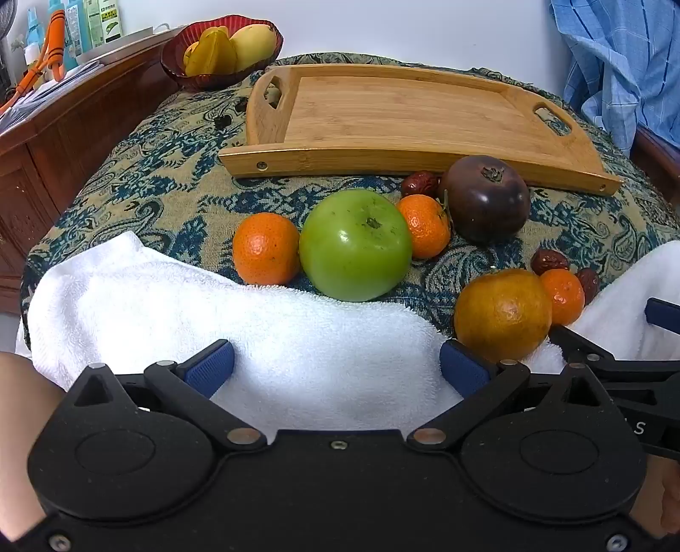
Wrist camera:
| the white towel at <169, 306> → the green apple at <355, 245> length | 10.3 cm. |
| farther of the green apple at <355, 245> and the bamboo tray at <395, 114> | The bamboo tray. |
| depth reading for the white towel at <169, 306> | 15.3 cm. |
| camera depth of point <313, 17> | 56.3 cm. |
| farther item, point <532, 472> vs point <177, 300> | Point <177, 300>. |
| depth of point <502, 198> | 17.9 cm. |
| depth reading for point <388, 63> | 45.6 cm. |
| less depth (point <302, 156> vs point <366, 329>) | Point <366, 329>. |
